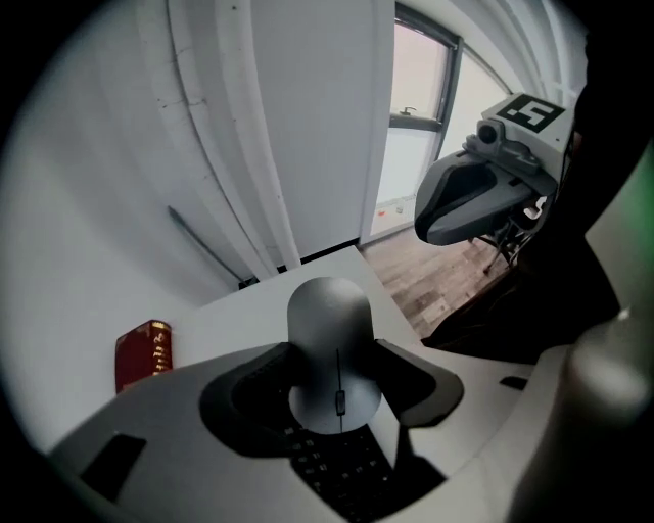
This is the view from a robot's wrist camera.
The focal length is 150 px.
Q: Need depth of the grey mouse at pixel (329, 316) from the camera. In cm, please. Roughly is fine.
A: About 11 centimetres
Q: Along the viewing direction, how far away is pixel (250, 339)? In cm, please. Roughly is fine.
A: About 22 centimetres
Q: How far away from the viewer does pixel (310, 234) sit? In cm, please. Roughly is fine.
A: About 103 centimetres
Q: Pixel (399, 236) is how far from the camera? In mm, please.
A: About 1364 millimetres
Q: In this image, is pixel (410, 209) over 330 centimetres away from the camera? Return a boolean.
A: False
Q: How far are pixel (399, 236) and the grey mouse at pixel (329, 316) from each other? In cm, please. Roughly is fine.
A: About 145 centimetres
